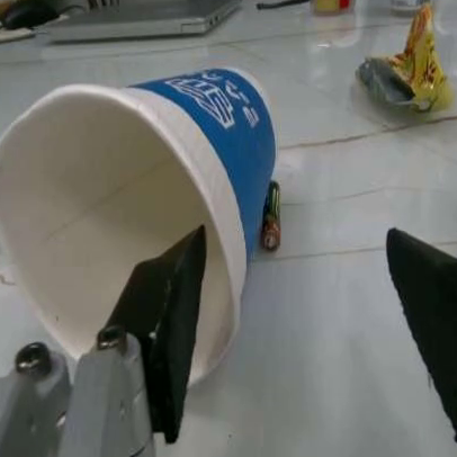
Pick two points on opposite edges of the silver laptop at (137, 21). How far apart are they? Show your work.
Actual size ≈ 29.3 cm
Edge pixels: (47, 30), (229, 13)
Size in the image = √((229 - 47)² + (30 - 13)²) = 183 px
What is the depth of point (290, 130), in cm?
28.0
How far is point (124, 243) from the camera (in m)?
0.15
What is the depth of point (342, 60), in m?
0.39
